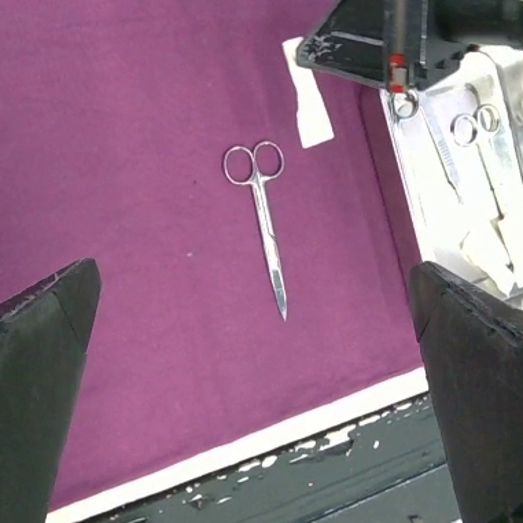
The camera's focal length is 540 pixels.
Am I, at my fingertips, closer than 70 cm to the scissors @ (258, 179)?
(1) No
(2) Yes
2
Side of the cloth @ (44, 54) with respect to the end effector: left or right?
(1) right
(2) left
2
So how far away from us is the cloth @ (44, 54) in this picture?
(1) 60.7 cm
(2) 36.4 cm
2
